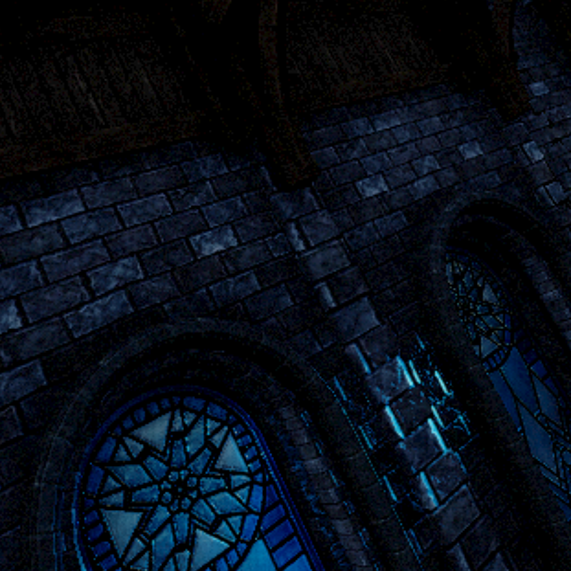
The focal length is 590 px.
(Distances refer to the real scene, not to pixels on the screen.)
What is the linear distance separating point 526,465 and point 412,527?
0.98m

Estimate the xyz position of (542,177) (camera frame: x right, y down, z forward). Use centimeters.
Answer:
(270, -116, 592)

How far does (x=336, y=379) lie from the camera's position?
164 inches

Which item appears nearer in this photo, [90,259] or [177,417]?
[90,259]

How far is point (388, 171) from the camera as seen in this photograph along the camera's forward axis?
5.02m

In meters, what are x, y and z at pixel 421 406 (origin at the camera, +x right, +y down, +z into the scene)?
(0.99, 0.83, 4.34)

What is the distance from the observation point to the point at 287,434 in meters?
4.22

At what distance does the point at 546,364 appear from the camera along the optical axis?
226 inches

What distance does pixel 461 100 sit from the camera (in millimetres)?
5828

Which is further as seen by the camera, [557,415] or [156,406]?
[557,415]

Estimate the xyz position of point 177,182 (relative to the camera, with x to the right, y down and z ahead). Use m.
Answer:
(-0.74, -0.74, 4.06)

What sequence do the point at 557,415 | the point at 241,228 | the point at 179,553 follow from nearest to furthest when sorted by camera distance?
the point at 179,553 < the point at 241,228 < the point at 557,415

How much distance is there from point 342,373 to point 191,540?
137 cm

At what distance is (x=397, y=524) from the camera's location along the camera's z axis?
374 cm

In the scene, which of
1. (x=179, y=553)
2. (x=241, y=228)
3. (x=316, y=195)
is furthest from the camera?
(x=316, y=195)

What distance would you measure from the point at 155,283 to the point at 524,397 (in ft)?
11.8

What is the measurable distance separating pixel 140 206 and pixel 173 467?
1.66 metres

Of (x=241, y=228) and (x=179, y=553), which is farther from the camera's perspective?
(x=241, y=228)

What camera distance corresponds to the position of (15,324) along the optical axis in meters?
3.37

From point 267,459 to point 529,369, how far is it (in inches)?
112

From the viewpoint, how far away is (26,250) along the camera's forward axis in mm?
3500

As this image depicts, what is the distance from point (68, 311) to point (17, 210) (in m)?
0.68

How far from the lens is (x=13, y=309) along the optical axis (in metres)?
3.39
